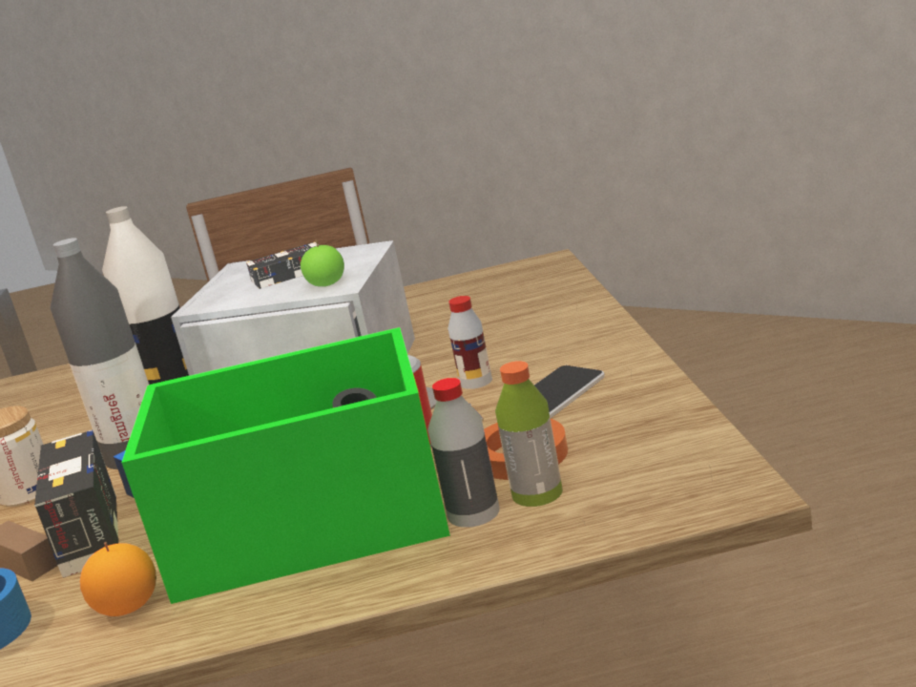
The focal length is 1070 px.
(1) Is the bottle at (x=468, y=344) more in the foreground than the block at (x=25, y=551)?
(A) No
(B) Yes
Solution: (A) No
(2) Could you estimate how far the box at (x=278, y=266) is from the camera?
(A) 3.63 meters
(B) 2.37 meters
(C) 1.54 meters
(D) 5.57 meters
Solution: (C) 1.54 meters
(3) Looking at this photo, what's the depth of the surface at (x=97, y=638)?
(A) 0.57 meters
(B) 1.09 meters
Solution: (B) 1.09 meters
